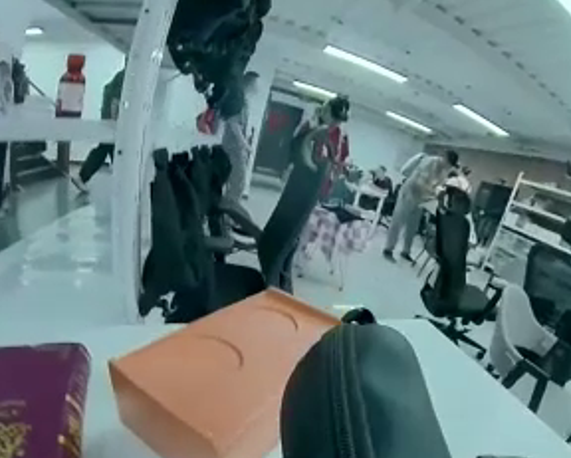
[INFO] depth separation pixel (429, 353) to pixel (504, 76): 101.6 in
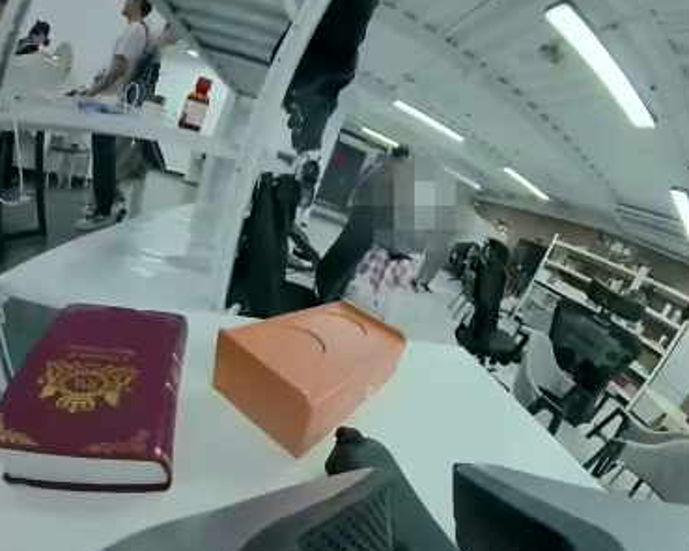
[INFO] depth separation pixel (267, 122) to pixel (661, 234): 93.3 in
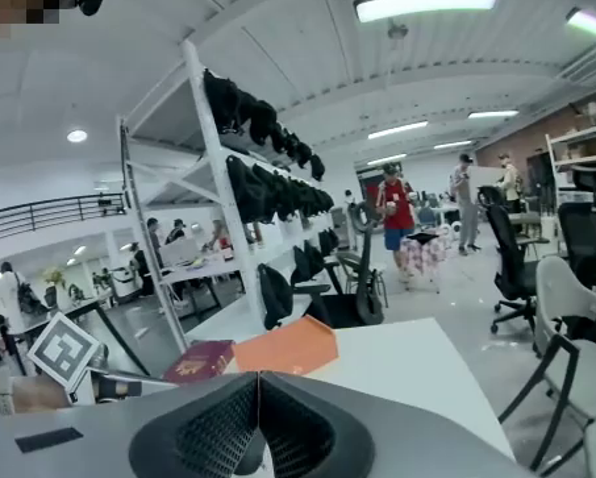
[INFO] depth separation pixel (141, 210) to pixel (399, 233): 63.0 in
